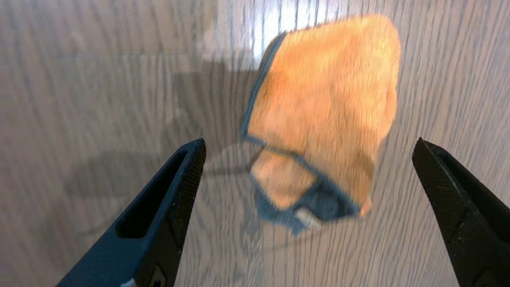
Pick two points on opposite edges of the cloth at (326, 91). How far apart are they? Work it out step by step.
Physical span ~ 18.2 cm
Endpoints: (290, 228), (346, 17)
Span in the image = sqrt((346 - 290)**2 + (228 - 17)**2) = 218 px
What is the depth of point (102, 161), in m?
0.225
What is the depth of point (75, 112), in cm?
20.6
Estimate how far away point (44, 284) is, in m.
0.266
